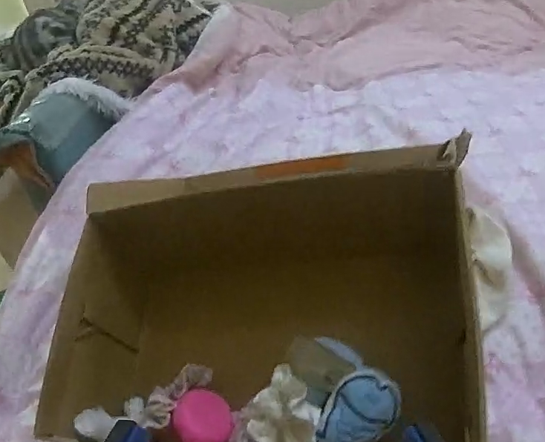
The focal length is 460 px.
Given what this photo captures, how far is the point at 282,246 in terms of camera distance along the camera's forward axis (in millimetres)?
371

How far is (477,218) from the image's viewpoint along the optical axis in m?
0.379

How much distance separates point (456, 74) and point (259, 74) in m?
0.449

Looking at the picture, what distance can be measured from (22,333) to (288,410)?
0.366m

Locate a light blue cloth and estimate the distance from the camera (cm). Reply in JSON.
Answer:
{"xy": [356, 414], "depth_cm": 25.2}

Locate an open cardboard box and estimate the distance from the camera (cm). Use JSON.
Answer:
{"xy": [268, 259], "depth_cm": 39.1}

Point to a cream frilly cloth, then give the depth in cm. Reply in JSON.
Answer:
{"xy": [282, 414], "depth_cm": 24.9}

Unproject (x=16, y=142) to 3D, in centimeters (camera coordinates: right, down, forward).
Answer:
(-37.1, -13.2, 59.3)

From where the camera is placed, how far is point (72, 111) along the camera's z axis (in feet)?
2.334

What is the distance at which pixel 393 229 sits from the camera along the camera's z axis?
1.086 ft

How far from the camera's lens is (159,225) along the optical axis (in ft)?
1.183

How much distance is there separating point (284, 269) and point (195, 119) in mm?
558

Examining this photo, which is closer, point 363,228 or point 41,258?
point 363,228

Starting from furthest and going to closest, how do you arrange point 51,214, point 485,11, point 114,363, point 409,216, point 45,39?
point 485,11 > point 45,39 > point 51,214 > point 114,363 > point 409,216

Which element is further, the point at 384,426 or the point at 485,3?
the point at 485,3

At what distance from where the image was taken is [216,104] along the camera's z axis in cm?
93.8

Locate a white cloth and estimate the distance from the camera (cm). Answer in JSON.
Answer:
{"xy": [493, 265], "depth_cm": 36.8}

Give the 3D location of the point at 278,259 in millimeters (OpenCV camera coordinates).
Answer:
(5, 33, 389)

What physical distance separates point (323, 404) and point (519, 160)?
0.432m

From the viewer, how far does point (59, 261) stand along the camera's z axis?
0.522m

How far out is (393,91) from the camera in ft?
2.775
